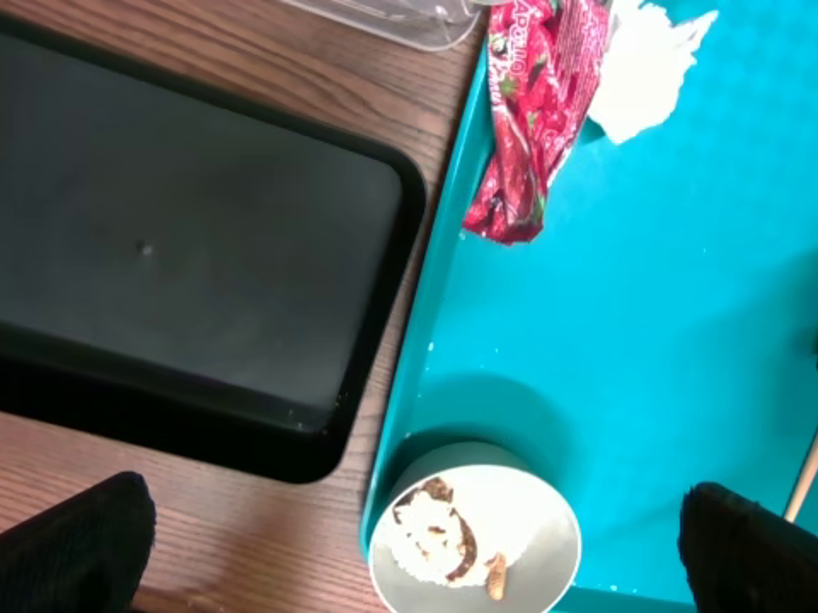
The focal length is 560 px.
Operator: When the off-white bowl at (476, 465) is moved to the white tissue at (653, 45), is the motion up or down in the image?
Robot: Up
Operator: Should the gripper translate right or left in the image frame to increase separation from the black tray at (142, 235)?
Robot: Right
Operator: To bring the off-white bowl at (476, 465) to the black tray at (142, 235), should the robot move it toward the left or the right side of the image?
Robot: Left
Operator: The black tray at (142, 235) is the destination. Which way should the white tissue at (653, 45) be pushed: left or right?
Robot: Left
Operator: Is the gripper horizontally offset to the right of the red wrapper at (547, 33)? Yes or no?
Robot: No
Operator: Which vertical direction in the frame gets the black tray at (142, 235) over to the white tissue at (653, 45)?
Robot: Up
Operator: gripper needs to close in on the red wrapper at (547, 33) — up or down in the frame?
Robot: Up
